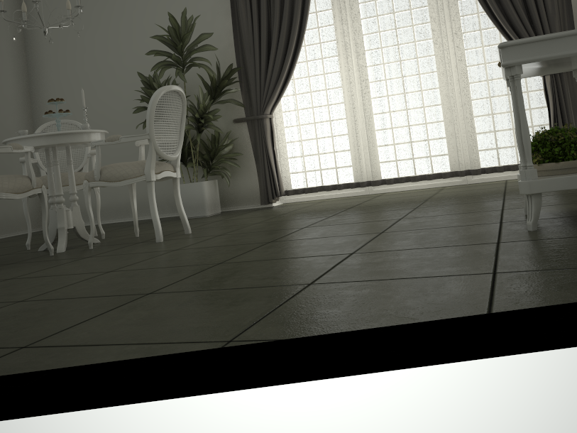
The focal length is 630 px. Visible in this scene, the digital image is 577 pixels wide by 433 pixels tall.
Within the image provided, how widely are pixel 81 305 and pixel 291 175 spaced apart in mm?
4374

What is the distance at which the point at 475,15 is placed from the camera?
18.8ft

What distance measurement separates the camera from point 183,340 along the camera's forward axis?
160 centimetres

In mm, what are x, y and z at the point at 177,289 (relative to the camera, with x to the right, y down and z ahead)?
(-406, 262, 2346)

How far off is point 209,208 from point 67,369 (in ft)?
14.8

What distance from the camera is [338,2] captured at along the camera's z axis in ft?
20.0

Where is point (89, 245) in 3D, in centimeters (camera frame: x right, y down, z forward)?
(-136, 19, 435)

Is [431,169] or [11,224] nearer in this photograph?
[431,169]

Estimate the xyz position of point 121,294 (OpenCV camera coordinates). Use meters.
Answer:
(-0.62, 0.29, 2.39)

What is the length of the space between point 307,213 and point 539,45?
2.84 metres

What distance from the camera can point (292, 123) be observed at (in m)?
6.43

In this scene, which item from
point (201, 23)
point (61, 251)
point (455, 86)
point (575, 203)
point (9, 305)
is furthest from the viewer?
point (201, 23)

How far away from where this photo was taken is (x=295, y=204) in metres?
6.56

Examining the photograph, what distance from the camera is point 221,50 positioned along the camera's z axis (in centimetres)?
668

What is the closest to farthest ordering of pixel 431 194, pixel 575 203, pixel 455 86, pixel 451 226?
pixel 451 226 → pixel 575 203 → pixel 431 194 → pixel 455 86

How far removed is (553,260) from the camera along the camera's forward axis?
77.9 inches

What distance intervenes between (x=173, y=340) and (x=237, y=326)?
164mm

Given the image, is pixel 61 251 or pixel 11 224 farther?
pixel 11 224

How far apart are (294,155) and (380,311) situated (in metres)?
4.92

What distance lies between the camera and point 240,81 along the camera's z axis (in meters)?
6.43

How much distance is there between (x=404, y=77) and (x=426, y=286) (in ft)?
14.6

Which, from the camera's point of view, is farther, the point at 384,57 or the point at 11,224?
the point at 11,224

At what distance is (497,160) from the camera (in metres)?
5.77
